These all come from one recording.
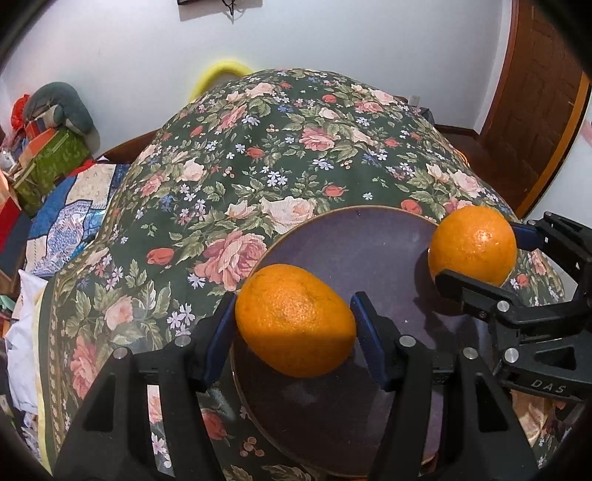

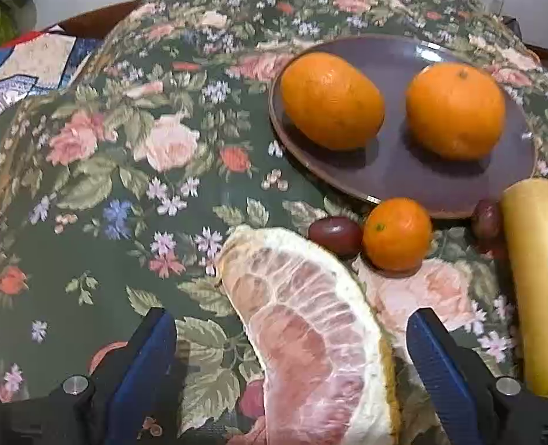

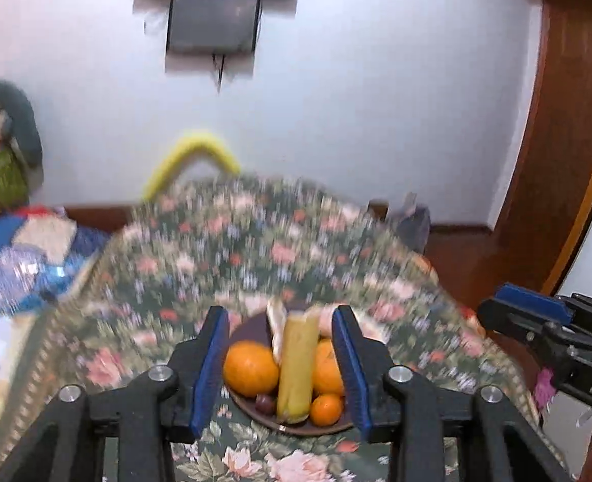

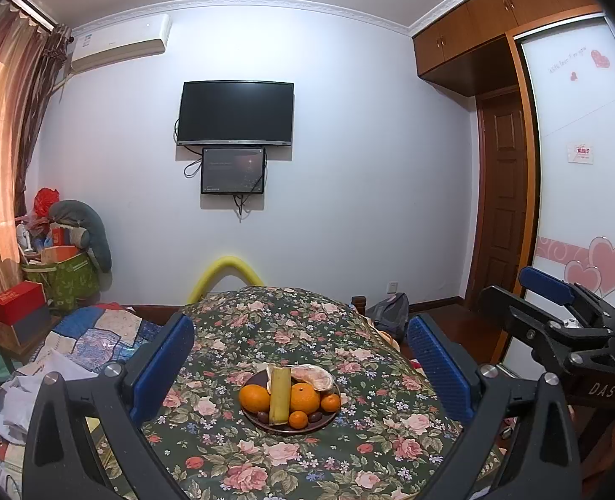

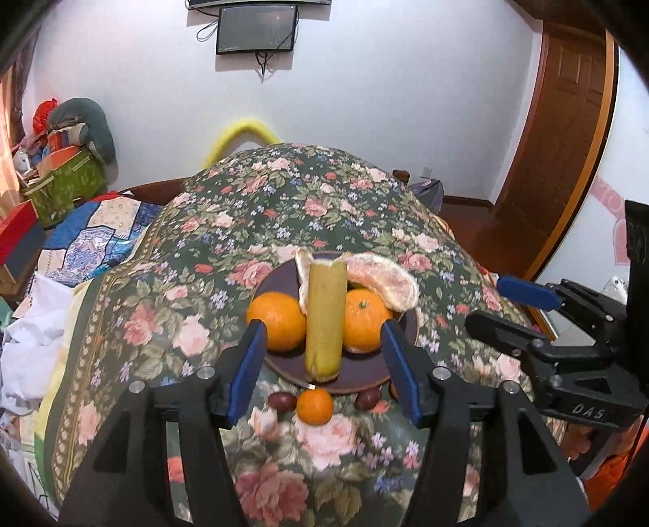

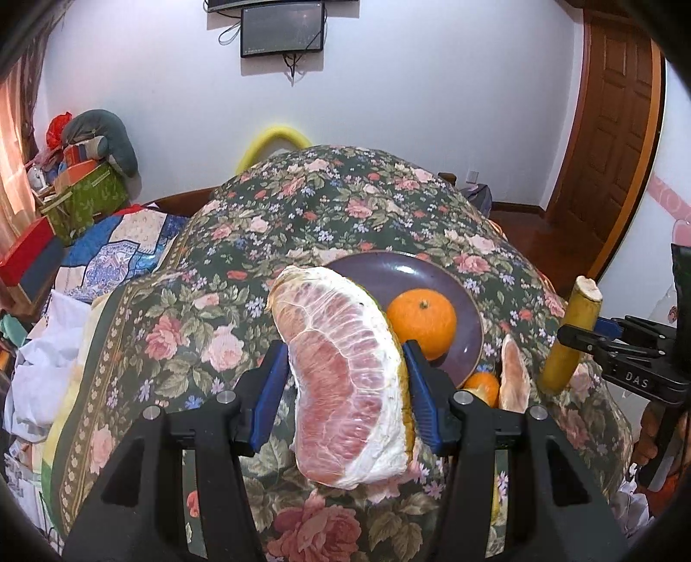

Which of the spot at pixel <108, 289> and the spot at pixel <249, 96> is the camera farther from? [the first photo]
spot at pixel <249, 96>
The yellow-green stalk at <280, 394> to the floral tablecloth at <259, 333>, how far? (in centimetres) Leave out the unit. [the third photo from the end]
35.0
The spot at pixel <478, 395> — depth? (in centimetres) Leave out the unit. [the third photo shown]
6.6
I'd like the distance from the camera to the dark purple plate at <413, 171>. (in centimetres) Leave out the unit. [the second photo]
21.0
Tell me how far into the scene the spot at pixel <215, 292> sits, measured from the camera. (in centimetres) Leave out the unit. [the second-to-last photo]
29.1
